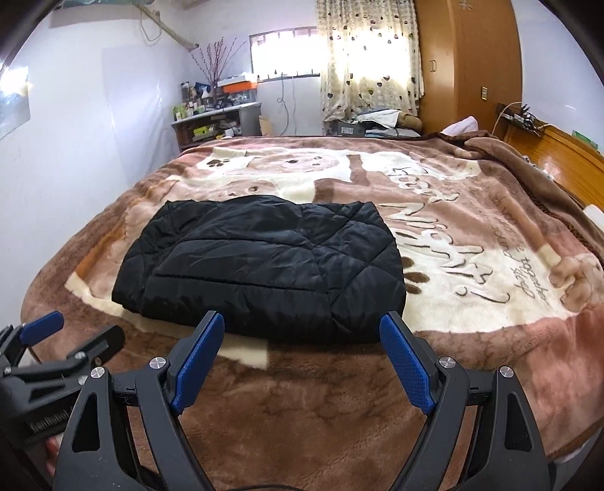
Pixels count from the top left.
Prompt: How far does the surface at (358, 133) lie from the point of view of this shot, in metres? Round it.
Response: 1.60 m or so.

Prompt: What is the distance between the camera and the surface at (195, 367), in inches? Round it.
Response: 3 in, roughly.

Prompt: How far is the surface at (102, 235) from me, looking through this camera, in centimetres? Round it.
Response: Depth: 54 cm.

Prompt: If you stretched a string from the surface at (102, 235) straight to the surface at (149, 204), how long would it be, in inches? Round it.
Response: I'd say 8 in.

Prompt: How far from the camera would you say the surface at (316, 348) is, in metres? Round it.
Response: The depth is 0.31 m.

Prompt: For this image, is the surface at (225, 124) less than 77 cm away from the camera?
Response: No

